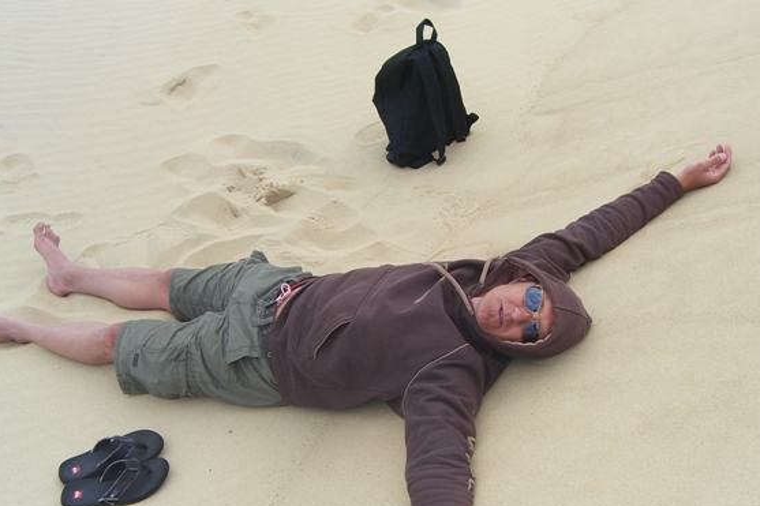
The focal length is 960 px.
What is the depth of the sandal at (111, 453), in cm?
243.4
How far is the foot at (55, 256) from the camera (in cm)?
305.8
